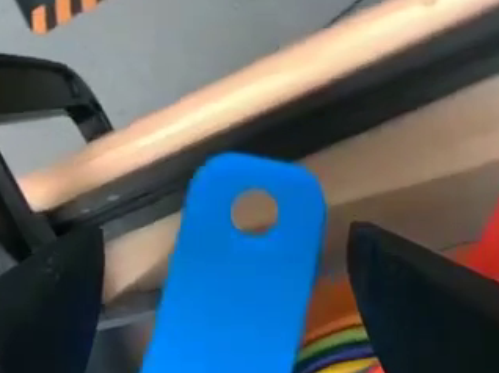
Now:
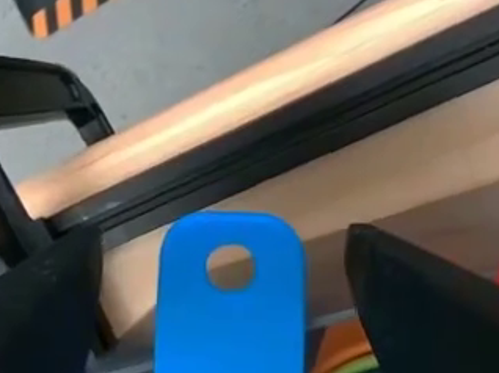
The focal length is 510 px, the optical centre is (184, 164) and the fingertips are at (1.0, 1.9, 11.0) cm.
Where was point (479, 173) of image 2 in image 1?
[457, 166]
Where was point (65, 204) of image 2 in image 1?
[66, 198]
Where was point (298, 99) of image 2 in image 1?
[293, 101]
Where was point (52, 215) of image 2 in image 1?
[54, 208]
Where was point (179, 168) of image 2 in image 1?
[178, 163]
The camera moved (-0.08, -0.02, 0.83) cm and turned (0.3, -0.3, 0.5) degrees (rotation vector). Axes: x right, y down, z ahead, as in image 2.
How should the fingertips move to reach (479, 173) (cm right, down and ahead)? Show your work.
In image 1: (457, 166)
Lens distortion: small, but there's too little parallax to triangulate reliably
Estimated depth ≈ 16.3 cm
Right of the camera = (x - centre x) * depth / focal length = (479 - 184) * 16.3 / 510 = 9.4 cm
Down from the camera = (y - centre y) * depth / focal length = (173 - 164) * 16.3 / 510 = 0.3 cm
Offset = (right, down, depth) - fingertips = (9.4, 0.3, 16.3) - (1.0, 1.9, 11.0) = (8.4, -1.6, 5.3) cm
Between the fingers? no
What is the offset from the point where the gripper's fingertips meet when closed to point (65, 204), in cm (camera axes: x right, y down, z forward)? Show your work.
In image 1: (66, 198)
Lens distortion: small
Without the rotation = (66, 198) rotated by (-0.3, 0.3, -0.5) degrees = (69, 202)
Parallax in x = 69 - 65 = 4 px, too small to triangulate
Estimated depth ≈ 19.1 cm
Right of the camera = (x - centre x) * depth / focal length = (65 - 184) * 19.1 / 510 = -4.5 cm
Down from the camera = (y - centre y) * depth / focal length = (204 - 164) * 19.1 / 510 = 1.5 cm
Offset = (right, down, depth) - fingertips = (-4.5, 1.5, 19.1) - (1.0, 1.9, 11.0) = (-5.5, -0.4, 8.1) cm
Between the fingers? no
